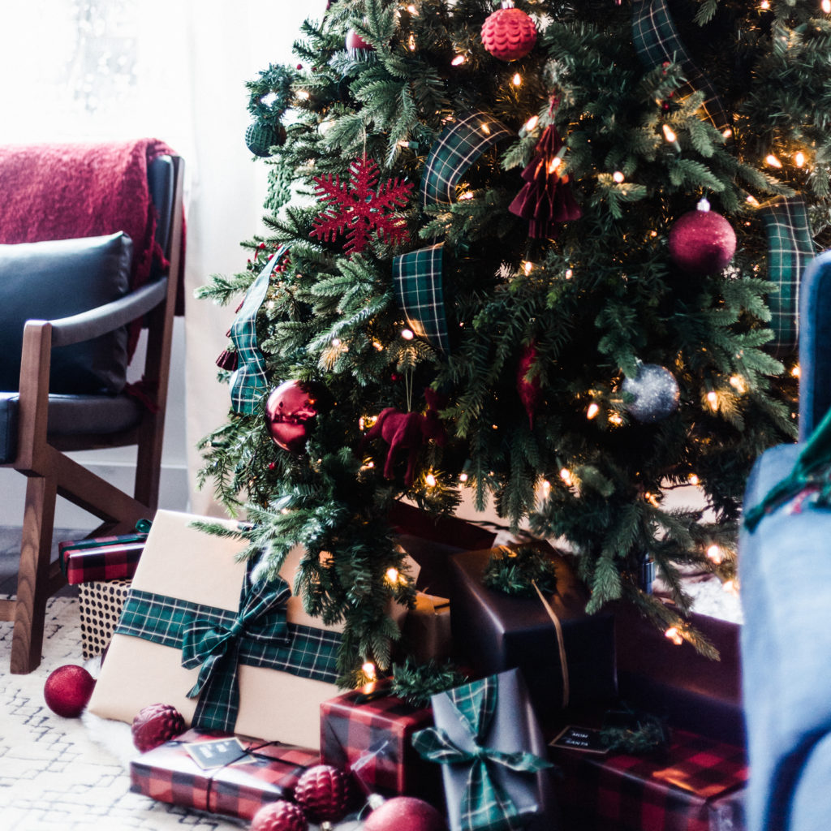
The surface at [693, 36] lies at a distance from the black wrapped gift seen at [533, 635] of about 0.99 m.
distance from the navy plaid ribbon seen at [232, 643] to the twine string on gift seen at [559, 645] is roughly 0.51 m
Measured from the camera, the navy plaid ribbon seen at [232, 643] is 1.84 m away.
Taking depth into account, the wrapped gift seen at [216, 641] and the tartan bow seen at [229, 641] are 0.02 m apart.
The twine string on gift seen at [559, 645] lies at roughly 1.72 m from the camera.
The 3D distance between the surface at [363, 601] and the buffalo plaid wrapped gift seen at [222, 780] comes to 0.32 m.
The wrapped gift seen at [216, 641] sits 1.84 m from the camera.
